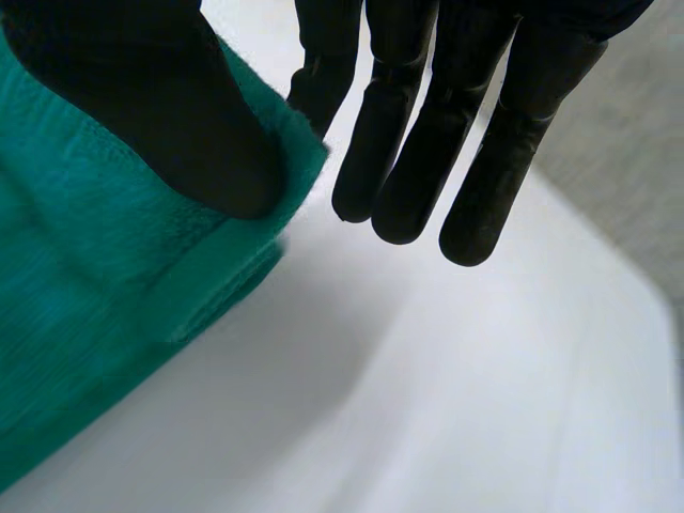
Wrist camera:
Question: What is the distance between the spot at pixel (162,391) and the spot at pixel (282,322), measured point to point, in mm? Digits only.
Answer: 69

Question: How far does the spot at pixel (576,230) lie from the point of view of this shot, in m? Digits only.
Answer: 0.542

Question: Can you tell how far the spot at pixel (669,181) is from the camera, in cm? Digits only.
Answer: 50.1

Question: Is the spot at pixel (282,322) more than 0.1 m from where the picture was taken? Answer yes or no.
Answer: yes

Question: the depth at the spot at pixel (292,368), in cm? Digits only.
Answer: 21.0

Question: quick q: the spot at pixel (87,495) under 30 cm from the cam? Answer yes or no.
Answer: yes

